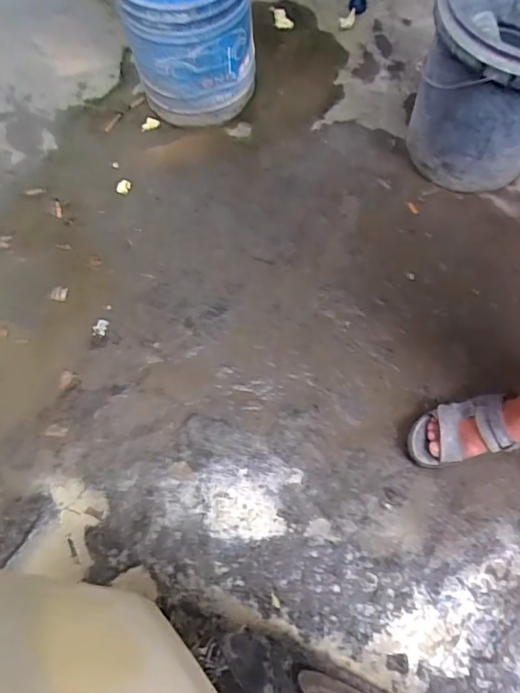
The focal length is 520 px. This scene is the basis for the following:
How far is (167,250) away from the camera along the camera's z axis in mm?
1100

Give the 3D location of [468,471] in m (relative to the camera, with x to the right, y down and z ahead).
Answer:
(0.380, 0.227, 0.935)

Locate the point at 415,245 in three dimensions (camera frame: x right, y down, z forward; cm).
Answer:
(33.2, -21.5, 108.9)

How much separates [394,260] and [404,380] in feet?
0.862

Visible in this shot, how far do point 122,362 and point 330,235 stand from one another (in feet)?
1.684

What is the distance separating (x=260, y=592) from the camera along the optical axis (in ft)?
2.891

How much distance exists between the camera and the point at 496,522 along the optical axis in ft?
2.985

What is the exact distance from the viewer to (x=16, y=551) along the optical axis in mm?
920

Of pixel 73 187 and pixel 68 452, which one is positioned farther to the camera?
pixel 73 187

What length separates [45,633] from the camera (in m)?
0.329

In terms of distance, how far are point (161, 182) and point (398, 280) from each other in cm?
56.7

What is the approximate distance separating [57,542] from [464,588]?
27.92 inches

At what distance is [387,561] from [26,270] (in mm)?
927

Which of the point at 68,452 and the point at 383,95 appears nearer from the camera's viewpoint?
the point at 68,452

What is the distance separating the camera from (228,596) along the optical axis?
879 mm

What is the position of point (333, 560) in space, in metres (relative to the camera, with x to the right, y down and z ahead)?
(0.127, 0.367, 0.891)

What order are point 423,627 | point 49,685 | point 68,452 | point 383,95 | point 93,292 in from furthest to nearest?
point 383,95 > point 93,292 > point 68,452 > point 423,627 > point 49,685

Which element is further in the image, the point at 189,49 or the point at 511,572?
the point at 189,49

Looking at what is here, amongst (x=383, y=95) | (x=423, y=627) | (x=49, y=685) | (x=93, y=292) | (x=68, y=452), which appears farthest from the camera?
(x=383, y=95)

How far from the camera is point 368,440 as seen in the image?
3.144 feet

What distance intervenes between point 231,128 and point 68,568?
97.8cm

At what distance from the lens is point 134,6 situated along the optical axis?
93.3 centimetres

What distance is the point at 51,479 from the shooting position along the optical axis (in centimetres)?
97.2
